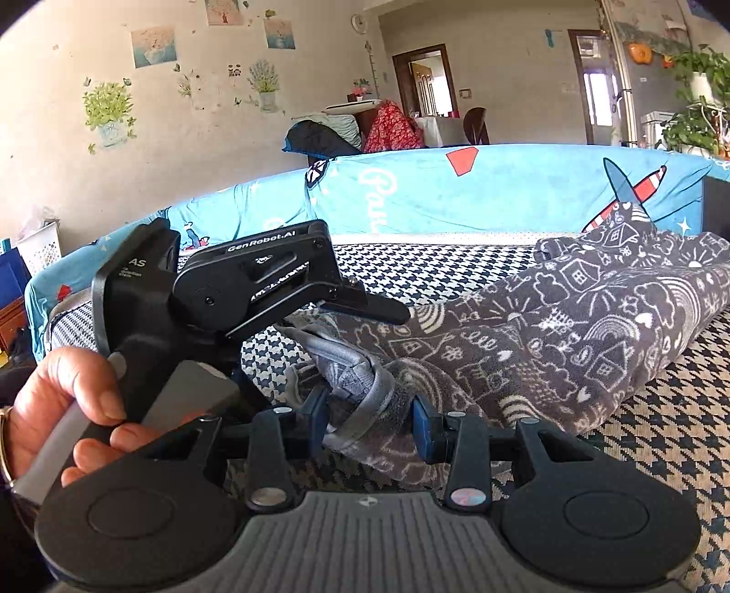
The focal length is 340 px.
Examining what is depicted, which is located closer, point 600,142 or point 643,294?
point 643,294

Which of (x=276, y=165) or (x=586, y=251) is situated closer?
(x=586, y=251)

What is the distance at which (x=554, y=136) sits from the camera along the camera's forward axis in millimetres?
3288

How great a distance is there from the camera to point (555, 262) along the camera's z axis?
0.297 meters

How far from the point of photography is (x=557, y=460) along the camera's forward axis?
70 mm

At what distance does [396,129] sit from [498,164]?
160.6 cm

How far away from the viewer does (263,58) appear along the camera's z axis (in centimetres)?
197.5

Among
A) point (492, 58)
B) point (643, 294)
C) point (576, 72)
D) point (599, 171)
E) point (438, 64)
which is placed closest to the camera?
point (643, 294)

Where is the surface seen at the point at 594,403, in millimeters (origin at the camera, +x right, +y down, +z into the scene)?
(141, 54, 173)

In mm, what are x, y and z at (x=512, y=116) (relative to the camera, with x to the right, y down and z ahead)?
(1824, -2533, 3465)

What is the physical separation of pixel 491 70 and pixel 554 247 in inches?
176.84

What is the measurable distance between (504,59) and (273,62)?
2946 millimetres

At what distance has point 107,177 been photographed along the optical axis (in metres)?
1.379

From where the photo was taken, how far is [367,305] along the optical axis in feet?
0.609

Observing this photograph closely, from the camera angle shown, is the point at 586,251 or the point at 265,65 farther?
the point at 265,65

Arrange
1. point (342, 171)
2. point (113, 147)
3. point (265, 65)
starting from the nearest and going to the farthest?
point (342, 171), point (113, 147), point (265, 65)

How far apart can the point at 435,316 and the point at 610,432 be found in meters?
0.179

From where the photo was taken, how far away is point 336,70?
2584 millimetres

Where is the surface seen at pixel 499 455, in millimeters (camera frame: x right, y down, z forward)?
(36, 38, 83)

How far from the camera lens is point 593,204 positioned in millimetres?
457

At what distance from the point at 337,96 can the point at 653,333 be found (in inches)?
128.55

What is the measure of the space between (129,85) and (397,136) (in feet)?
5.689

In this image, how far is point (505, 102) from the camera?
3423 mm
